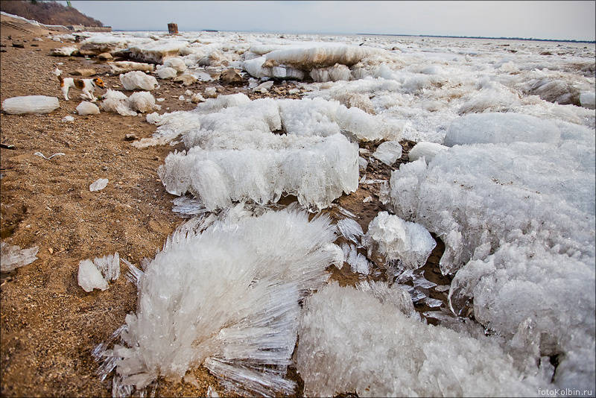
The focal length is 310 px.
> Figure out the length of the ice near (265, 172). Round it.
1.2 metres
> What's the range from the camera to the ice near (265, 172)? Round it.
2.0 metres
> What distance is the broken ice chunk near (500, 130) from the camera at? Round it.
2.0 metres
